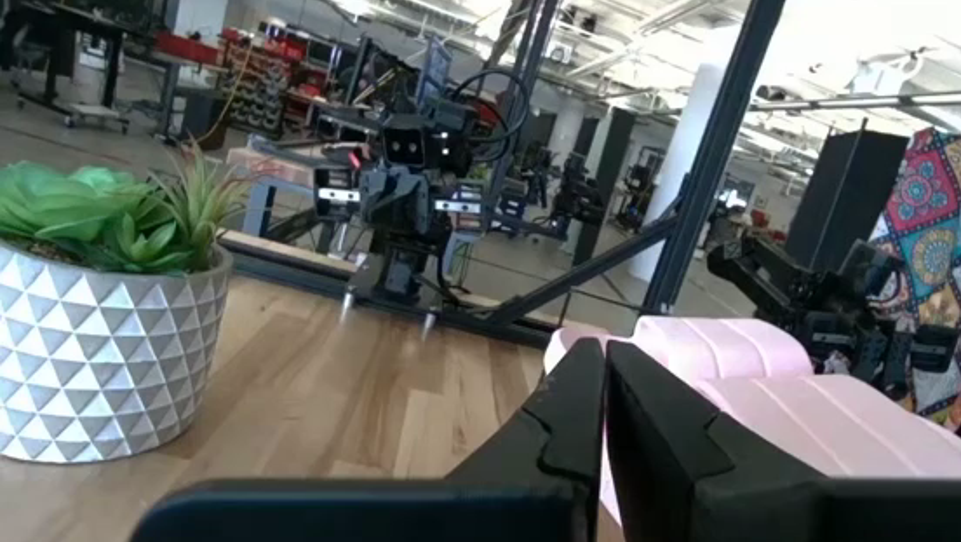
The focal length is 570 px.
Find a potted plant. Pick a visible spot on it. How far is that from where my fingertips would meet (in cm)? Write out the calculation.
Where the fingertips would meet: pixel (613, 368), depth: about 11.0 cm
Potted plant: pixel (114, 262), depth: about 33.0 cm
Ahead = object depth - fingertip depth = 33.0 - 11.0 = 22.0 cm
Right of the fingertips: about -27.4 cm
Down from the fingertips: about -2.3 cm
Total distance = sqrt(ahead^2 + right^2 + down^2) = sqrt(22.0^2 + (-27.4)^2 + (-2.3)^2) = 35.2 cm
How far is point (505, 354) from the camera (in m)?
0.727
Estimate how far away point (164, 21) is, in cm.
481.0
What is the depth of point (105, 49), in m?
4.753
